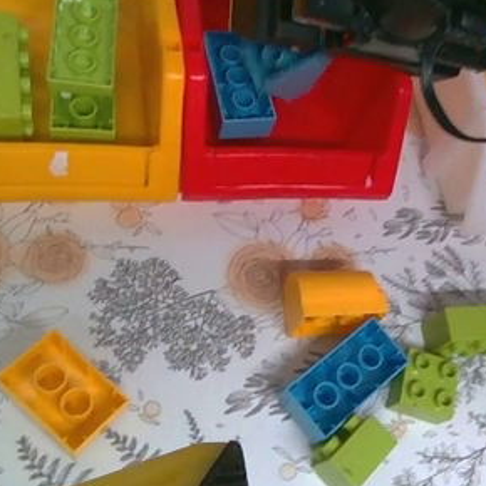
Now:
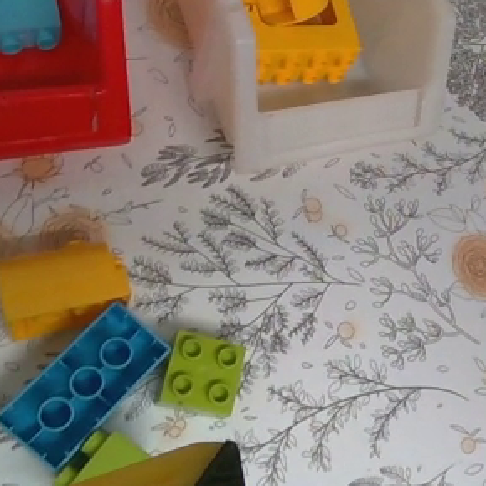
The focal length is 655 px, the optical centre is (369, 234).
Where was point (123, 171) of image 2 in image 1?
[370, 222]
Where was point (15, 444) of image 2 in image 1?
[285, 417]
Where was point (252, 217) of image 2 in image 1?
[461, 273]
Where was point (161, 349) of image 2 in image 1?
[403, 359]
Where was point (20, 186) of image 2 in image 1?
[299, 222]
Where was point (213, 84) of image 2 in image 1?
[451, 164]
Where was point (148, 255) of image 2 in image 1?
[385, 289]
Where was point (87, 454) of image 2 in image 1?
[349, 431]
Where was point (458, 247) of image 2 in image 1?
out of view
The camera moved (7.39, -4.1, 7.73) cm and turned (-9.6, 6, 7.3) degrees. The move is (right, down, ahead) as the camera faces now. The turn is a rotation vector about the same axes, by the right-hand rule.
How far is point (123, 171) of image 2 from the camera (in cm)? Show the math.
Same point in image 1: (370, 222)
Lens distortion: small
Corrected for the turn = (370, 222) rotated by (9.6, -6, -7.3) degrees = (292, 115)
Disparity in x = 292 - 123 = 169 px
Pixels from centre = 292 - 369 = -77 px
Depth = (focal length * move right - pixels from centre * move ahead) / disparity = (655 * 7.39 - (-77) * 7.73) / 169 = (4840.45 - (-595.21)) / 169 = 5435.66 / 169 = 32.2 cm
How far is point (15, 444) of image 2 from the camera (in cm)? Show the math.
Same point in image 1: (285, 417)
Lens distortion: small
Corrected for the turn = (285, 417) rotated by (9.6, -6, -7.3) degrees = (235, 318)
Disparity in x = 235 - 15 = 220 px
Pixels from centre = 235 - 369 = -134 px
Depth = (focal length * move right - pixels from centre * move ahead) / disparity = (655 * 7.39 - (-134) * 7.73) / 220 = (4840.45 - (-1035.82)) / 220 = 5876.27 / 220 = 26.7 cm
